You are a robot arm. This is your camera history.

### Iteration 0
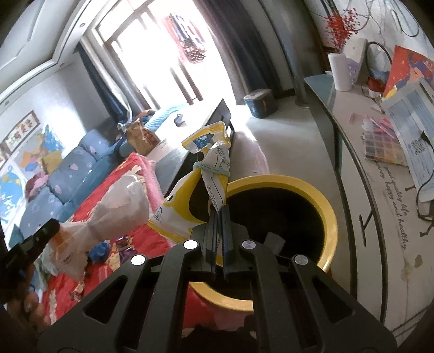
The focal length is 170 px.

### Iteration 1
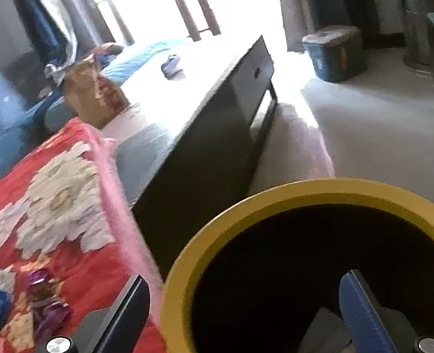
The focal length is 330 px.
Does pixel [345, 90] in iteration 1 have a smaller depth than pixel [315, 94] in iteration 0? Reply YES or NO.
NO
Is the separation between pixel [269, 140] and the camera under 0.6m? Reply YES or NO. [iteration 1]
NO
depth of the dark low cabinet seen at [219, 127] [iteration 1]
1.01m
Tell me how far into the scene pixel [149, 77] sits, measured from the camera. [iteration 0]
2.27m
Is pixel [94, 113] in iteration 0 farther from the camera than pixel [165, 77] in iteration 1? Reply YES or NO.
YES
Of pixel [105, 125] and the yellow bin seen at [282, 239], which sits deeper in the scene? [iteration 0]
Pixel [105, 125]
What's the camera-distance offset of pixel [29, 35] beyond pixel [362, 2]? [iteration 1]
0.79m
